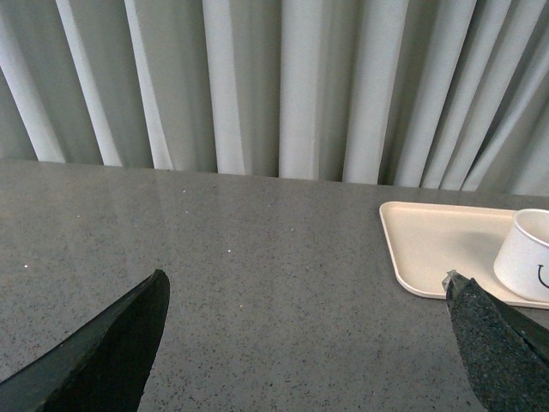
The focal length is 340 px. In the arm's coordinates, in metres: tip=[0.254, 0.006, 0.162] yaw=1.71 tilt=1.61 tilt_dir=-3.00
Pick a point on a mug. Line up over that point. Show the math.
Mug: pixel (521, 265)
Where the gripper would land: below the picture
Error right in the picture ≈ 0.287 m
Error up in the picture ≈ 0.241 m
Picture right, in the arm's axes = (cos(yaw), sin(yaw)) = (cos(1.71), sin(1.71)) = (-0.139, 0.990)
Picture up, in the arm's axes = (-sin(yaw), cos(yaw)) = (-0.990, -0.139)
Move = error right × picture right + error up × picture up = 0.287 × (-0.139, 0.990) + 0.241 × (-0.990, -0.139) = (-0.278, 0.251) m
Goal = tip + move = (0.254, 0.006) + (-0.278, 0.251) = (-0.024, 0.257) m
Length of the move = √((-0.278)² + 0.251²) = 0.375 m
Lined up before the move (within 0.02 m)? 0.375 ≥ 0.02, so no
